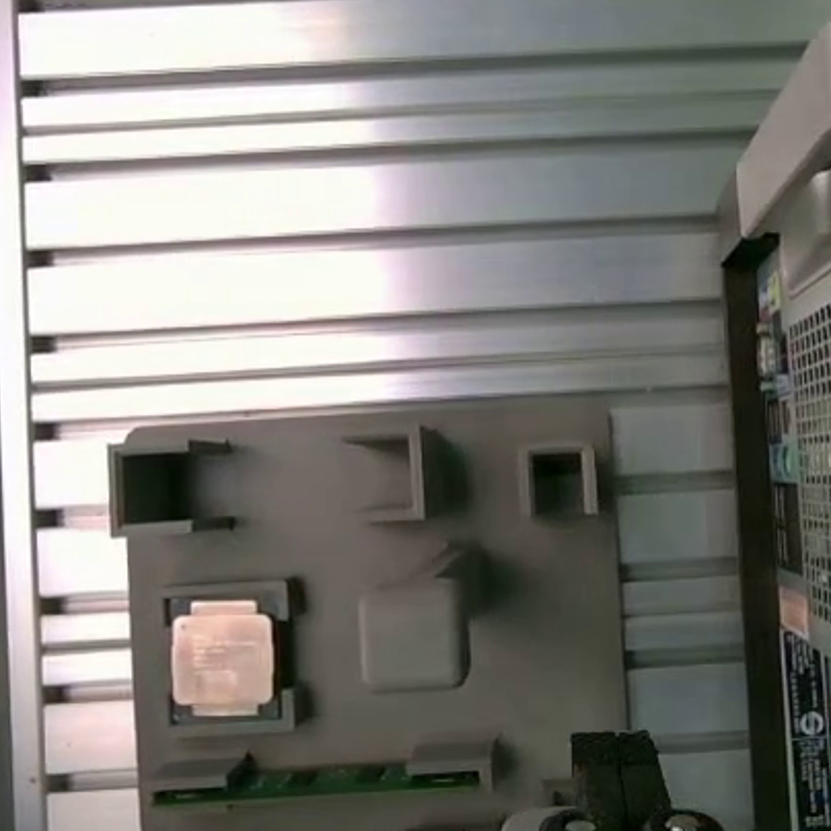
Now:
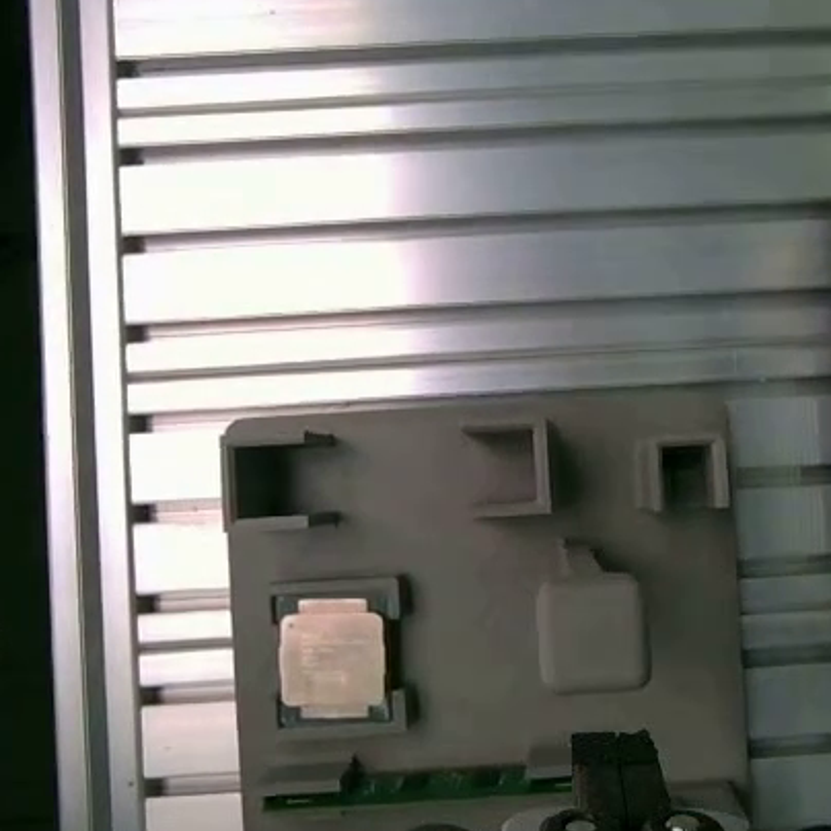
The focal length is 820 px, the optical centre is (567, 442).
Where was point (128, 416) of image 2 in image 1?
[33, 424]
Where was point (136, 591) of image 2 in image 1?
[41, 593]
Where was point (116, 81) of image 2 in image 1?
[21, 99]
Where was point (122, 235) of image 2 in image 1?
[27, 249]
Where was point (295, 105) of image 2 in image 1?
[195, 124]
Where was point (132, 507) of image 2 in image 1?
[37, 512]
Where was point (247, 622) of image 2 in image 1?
[143, 623]
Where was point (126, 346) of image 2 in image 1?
[31, 356]
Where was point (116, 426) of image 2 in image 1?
[21, 434]
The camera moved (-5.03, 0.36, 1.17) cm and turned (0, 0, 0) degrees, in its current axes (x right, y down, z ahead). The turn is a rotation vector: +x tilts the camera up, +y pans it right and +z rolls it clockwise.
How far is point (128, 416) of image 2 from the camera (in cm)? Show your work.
In image 1: (33, 424)
Lens distortion: small
Corrected for the turn = (33, 424) rotated by (0, 0, 0) degrees = (33, 424)
Shift in x = 33 - 128 = -95 px
Pixels from centre = 33 - 567 = -534 px
Depth = (focal length · move right - pixels from centre · move ahead) / shift = (820 · (-5.03) - (-534) · 1.17) / (-95) = (-4124.6 - (-624.78)) / (-95) = -3499.82 / (-95) = 36.8 cm
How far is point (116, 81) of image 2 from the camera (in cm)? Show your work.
In image 1: (21, 99)
Lens distortion: too large to triangulate
Estimated depth ≈ 36.5 cm
